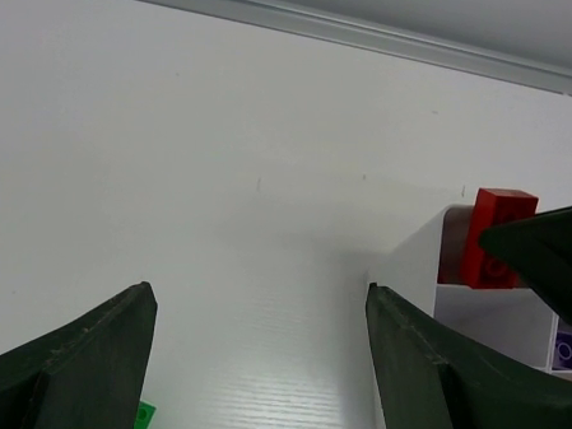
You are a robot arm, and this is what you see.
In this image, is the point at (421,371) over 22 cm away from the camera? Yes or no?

no

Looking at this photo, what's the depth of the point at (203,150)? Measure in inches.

17.5 in

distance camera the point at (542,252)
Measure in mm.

279 mm

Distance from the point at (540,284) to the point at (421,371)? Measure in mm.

220 mm

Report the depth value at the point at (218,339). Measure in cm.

38.6 cm

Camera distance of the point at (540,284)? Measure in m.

0.278 m

